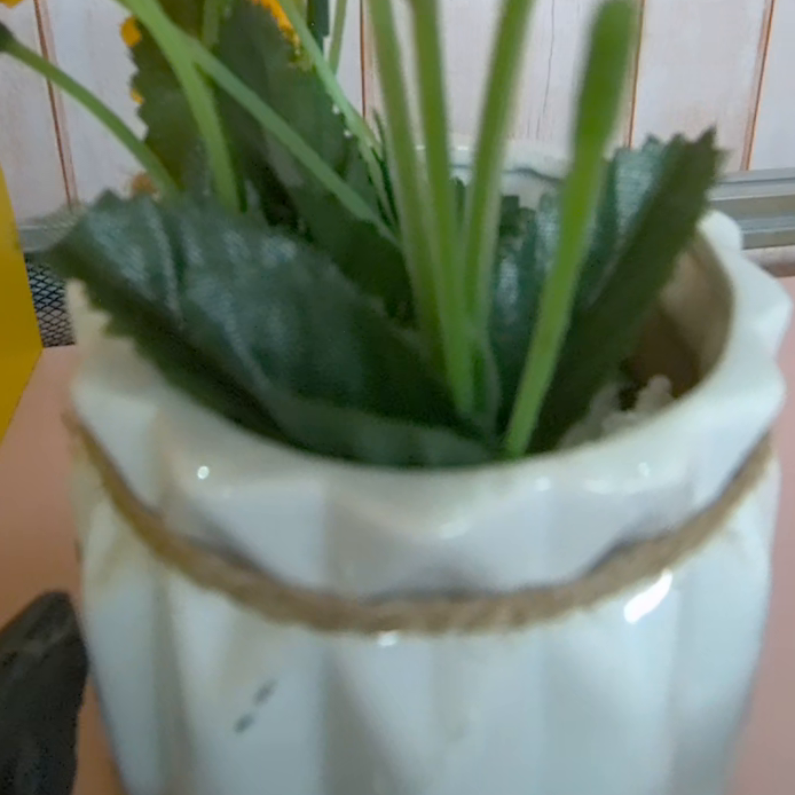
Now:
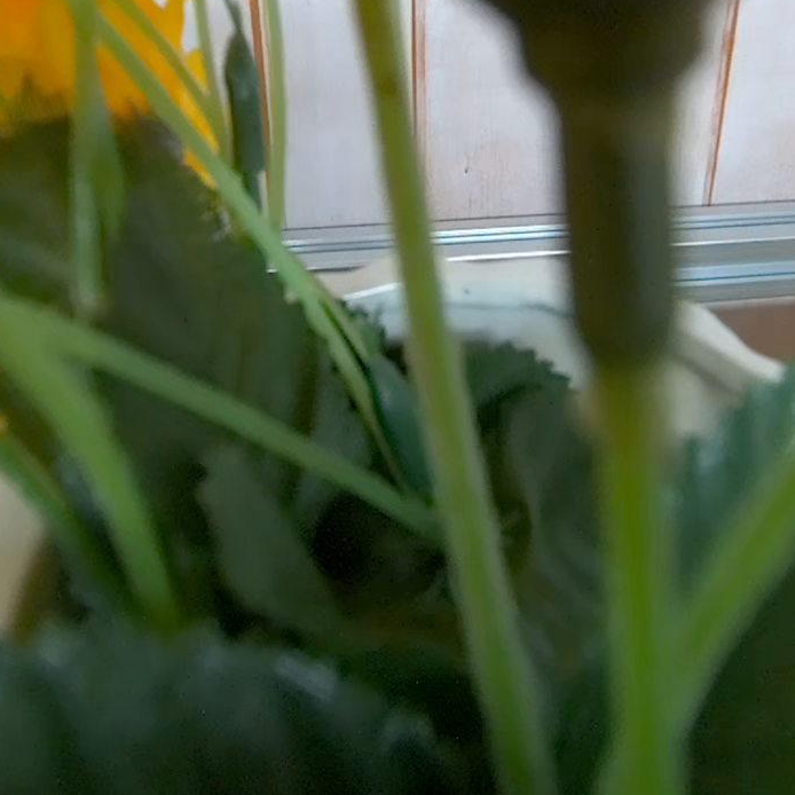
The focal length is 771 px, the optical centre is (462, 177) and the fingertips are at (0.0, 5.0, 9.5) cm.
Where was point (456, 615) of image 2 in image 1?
[406, 275]
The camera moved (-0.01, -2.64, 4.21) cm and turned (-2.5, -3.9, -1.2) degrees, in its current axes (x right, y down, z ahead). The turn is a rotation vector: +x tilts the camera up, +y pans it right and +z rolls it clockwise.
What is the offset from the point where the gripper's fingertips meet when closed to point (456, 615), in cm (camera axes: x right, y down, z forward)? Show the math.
Match in image 1: (406, 275)
Lens distortion: small
With the camera's turn undone = (406, 275) rotated by (2.5, 3.9, 1.2) degrees = (457, 240)
Disparity in y = 240 - 615 = -375 px
Pixels from centre = 240 - 177 = 63 px
Depth = (focal length * move down - pixels from centre * move ahead) / disparity = (771 * (-2.64) - 63 * 4.21) / (-375) = (-2035.44 - 265.23) / (-375) = -2300.67 / (-375) = 6.1 cm
Right of the camera ≈ 0.0 cm
Down from the camera ≈ 3.3 cm
From the fingertips = (right, down, depth) - fingertips = (0.0, 3.3, 6.1) - (0.0, 5.0, 9.5) = (0.0, -1.7, -3.4) cm
Between the fingers? no
